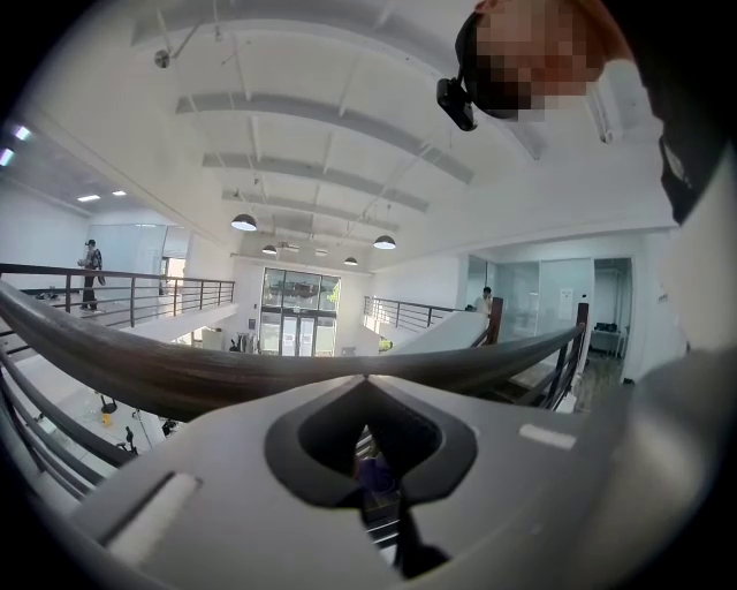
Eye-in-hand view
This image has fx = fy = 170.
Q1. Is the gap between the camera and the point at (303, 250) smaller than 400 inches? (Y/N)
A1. Y

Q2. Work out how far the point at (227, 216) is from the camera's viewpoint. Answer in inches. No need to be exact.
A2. The depth is 134 inches.

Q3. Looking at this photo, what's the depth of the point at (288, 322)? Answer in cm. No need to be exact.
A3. It's 546 centimeters away.

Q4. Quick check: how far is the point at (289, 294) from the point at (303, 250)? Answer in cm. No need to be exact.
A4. Roughly 150 centimeters in a straight line.

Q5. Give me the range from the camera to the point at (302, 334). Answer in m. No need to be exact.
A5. Somewhere near 5.64 meters.

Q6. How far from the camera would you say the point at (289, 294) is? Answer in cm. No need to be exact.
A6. The point at (289, 294) sits about 543 centimeters away.

